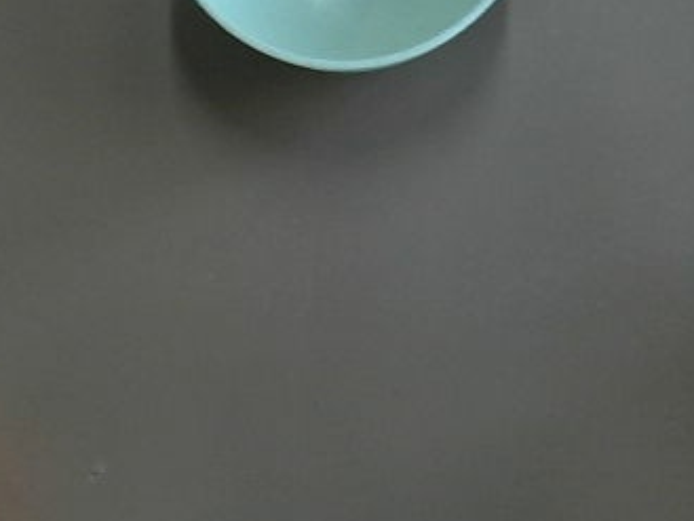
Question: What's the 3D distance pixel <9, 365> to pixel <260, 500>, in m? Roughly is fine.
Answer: 0.12m

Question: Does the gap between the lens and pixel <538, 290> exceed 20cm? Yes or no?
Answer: Yes.

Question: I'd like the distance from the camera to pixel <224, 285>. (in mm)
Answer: That's 394mm.

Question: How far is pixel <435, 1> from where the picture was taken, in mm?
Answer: The depth is 370mm.

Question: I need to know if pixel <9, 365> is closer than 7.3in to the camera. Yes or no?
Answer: No.

